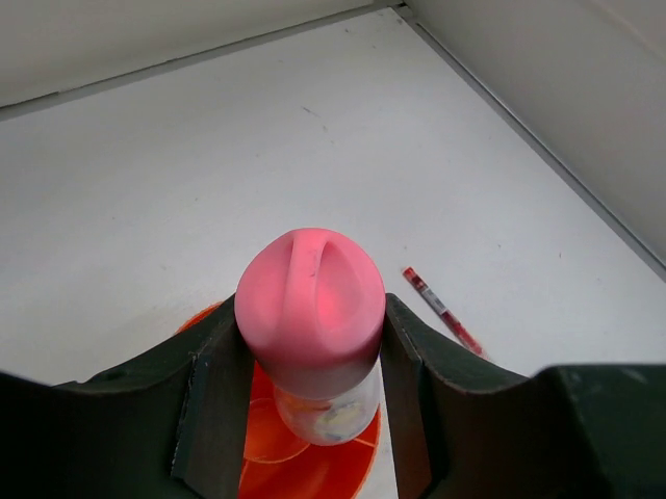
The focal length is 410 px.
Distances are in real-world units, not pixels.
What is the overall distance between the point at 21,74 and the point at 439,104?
1.574 ft

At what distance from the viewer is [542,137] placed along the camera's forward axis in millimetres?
628

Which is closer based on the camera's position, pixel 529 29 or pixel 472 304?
pixel 472 304

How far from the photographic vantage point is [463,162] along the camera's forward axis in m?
0.525

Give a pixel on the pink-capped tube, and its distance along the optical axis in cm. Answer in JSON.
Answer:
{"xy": [308, 301], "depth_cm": 10.8}

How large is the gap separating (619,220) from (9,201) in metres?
0.740

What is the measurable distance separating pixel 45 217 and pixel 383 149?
358 millimetres

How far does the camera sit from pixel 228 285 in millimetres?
372

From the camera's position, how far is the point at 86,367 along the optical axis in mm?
313

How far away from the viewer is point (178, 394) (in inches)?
2.85

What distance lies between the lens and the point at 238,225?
40.1cm

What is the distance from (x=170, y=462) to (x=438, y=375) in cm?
4.9

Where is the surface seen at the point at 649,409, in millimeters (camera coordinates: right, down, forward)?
(25, 12, 32)

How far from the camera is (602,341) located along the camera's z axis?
460mm

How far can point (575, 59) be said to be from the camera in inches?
21.73

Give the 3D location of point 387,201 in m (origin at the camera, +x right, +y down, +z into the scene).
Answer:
(0.059, -0.062, 0.464)

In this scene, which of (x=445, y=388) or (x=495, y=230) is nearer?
(x=445, y=388)

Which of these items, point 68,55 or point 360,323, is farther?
point 68,55

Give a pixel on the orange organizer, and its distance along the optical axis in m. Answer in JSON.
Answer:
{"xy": [312, 473], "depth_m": 0.291}
